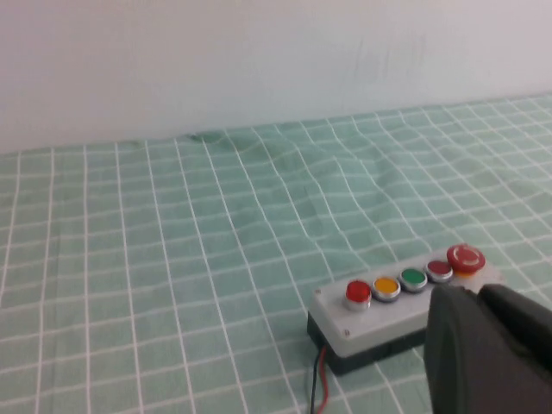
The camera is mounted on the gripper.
> Does a 0.06 m opening suffice to grasp the button at (385,286) across its width?
yep
